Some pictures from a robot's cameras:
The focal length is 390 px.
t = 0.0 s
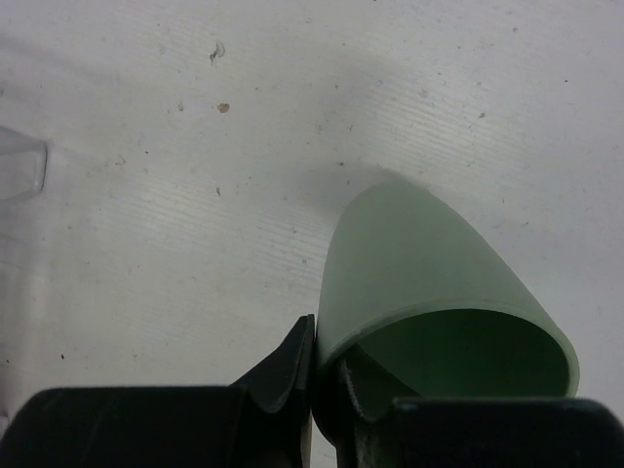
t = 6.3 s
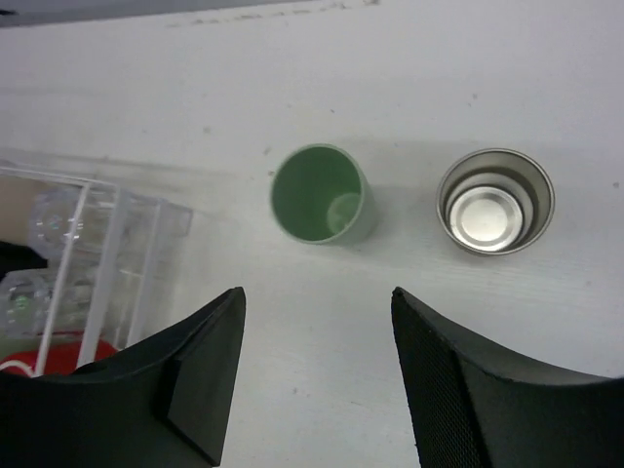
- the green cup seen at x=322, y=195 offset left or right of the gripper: right 0.3 centimeters
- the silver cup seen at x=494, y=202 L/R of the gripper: right
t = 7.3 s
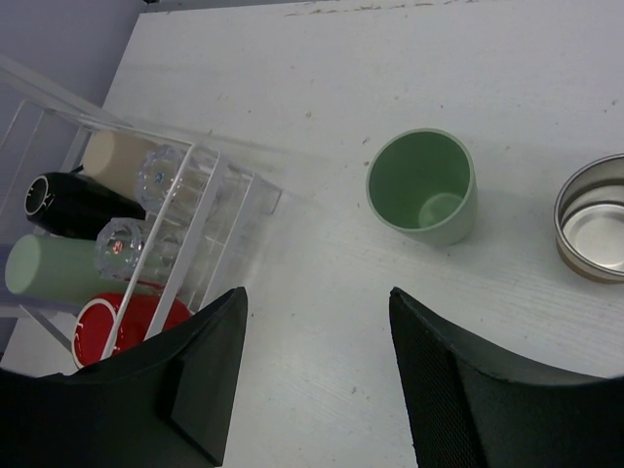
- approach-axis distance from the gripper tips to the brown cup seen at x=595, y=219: 12.6 centimeters
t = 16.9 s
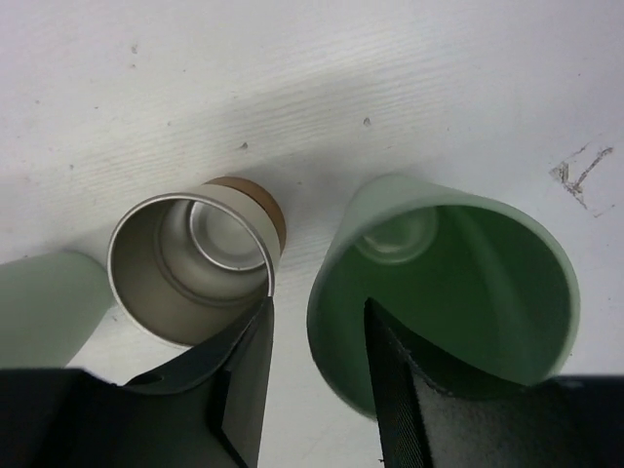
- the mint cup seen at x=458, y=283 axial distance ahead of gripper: 2.7 centimeters
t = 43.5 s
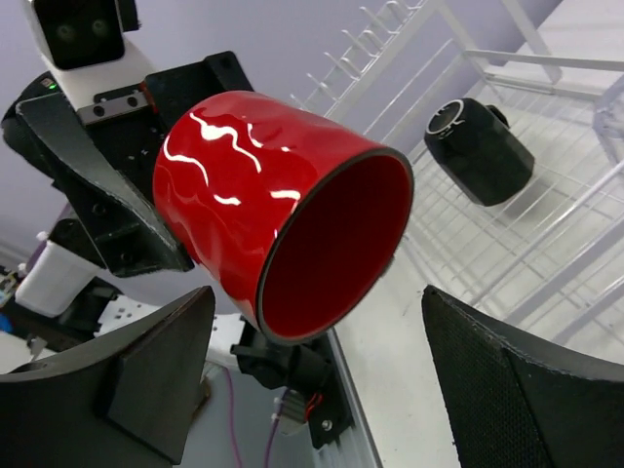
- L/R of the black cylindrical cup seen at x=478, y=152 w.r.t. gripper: right
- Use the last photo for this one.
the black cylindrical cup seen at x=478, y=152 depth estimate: 39.7 centimeters
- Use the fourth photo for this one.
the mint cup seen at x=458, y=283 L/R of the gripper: right
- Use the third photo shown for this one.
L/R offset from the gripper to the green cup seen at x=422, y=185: right 9.4 centimeters
